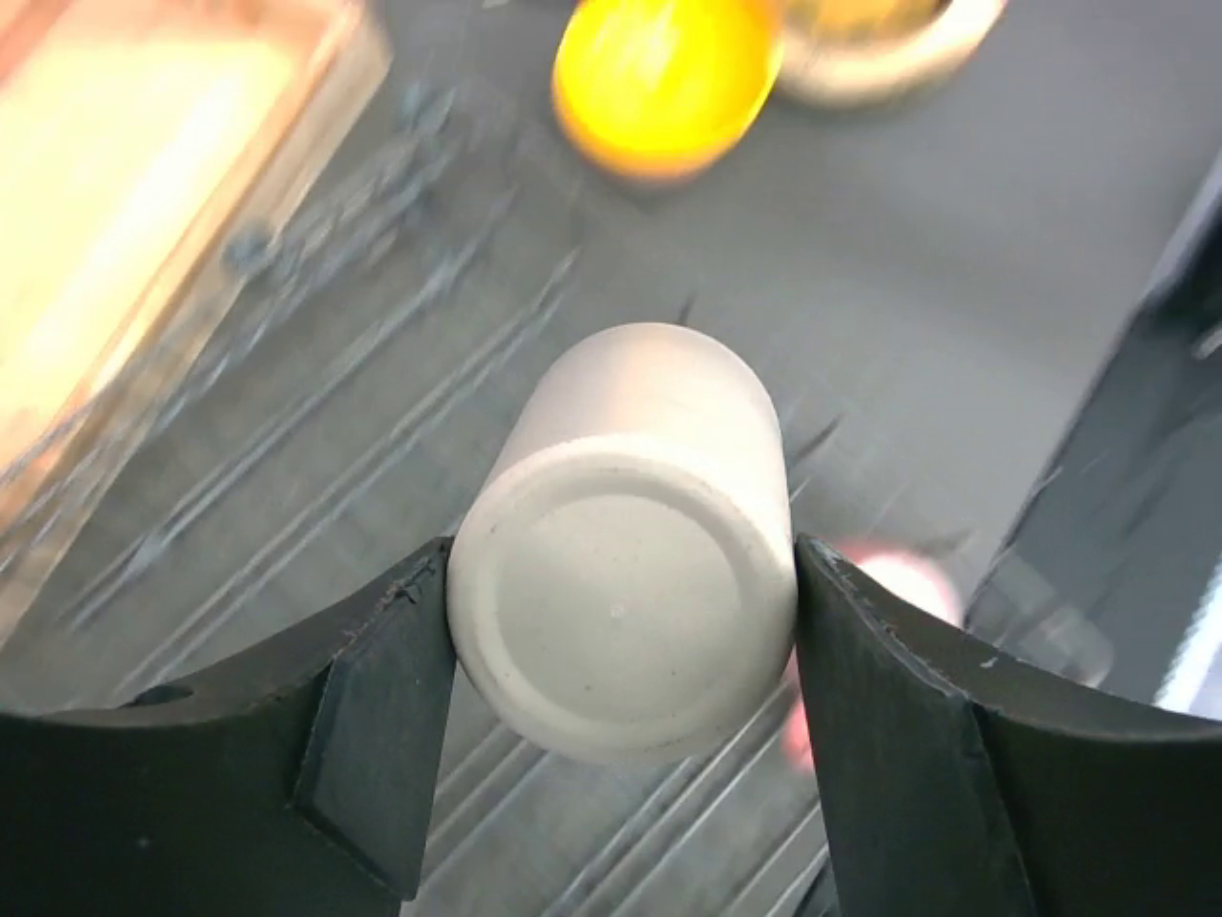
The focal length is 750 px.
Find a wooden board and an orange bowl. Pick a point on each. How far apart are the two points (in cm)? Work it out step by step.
Wooden board: at (155, 115), depth ≈ 49.7 cm
Orange bowl: at (659, 81), depth ≈ 44.4 cm
Gap across the image ≈ 33.7 cm
Depth gap = 49.7 − 44.4 = 5.3 cm
Total distance = √(gap across the image² + depth gap²) = √(33.7² + 5.3²) = 34.1 cm
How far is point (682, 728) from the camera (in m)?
0.13
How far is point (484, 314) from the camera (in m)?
0.47
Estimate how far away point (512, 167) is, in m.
0.50
